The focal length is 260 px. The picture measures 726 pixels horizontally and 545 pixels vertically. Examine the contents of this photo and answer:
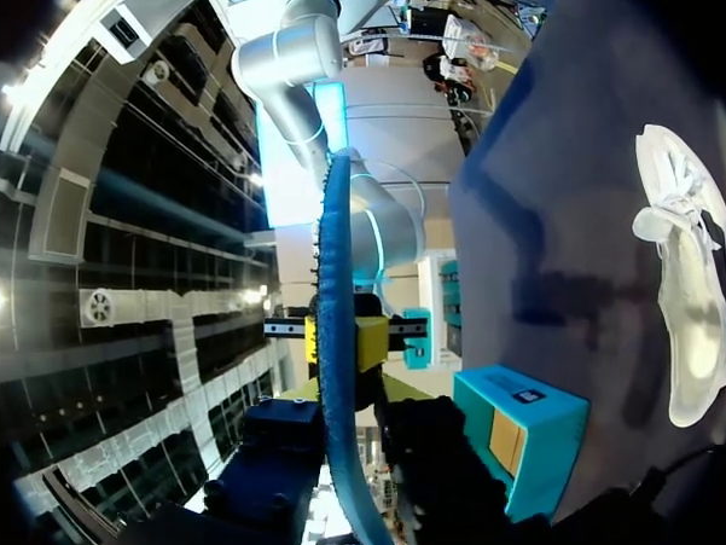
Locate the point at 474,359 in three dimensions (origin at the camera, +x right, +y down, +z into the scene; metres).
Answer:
(0.382, 0.295, 0.781)

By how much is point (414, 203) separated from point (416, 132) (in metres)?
0.758

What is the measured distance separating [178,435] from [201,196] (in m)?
4.626

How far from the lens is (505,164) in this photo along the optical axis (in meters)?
0.511

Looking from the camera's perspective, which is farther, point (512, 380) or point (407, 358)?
point (407, 358)

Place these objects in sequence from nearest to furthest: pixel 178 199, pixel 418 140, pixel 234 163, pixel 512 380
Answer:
pixel 512 380
pixel 418 140
pixel 178 199
pixel 234 163

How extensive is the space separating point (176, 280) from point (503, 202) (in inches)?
190.77

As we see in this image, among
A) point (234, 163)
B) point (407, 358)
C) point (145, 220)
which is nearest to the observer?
point (407, 358)

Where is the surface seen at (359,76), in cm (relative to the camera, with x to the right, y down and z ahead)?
(-2.4, -217.1, 222.5)

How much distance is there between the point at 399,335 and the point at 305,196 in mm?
1712

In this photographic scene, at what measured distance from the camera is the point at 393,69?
7.242 ft

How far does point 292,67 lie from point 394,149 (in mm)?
2070

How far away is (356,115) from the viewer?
7.175 feet

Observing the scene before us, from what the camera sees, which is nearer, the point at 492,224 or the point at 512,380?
the point at 512,380

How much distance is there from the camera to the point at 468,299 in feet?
2.769

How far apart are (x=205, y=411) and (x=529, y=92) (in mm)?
5825

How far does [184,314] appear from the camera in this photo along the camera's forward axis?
3.803 meters

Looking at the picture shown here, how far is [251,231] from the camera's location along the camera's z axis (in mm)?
5865

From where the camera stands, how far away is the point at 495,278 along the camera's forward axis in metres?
0.632

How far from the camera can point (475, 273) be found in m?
0.773

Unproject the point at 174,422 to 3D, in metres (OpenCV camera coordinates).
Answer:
(-3.291, 2.623, 2.977)

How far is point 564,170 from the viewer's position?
312 millimetres

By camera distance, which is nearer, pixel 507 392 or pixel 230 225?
pixel 507 392
